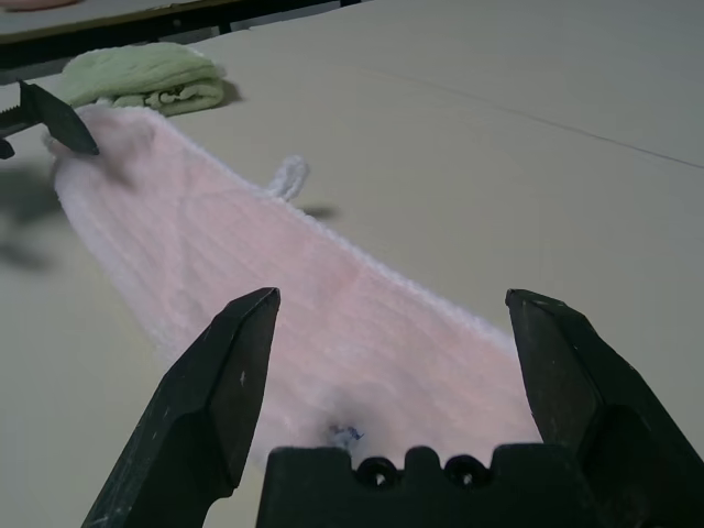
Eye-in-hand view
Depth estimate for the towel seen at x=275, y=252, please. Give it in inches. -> I'd estimate 10.5 in.
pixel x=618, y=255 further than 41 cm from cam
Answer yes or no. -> no
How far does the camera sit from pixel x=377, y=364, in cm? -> 20.1 cm or so.
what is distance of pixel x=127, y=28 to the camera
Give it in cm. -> That's 100.1 cm.
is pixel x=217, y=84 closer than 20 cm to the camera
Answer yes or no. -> no
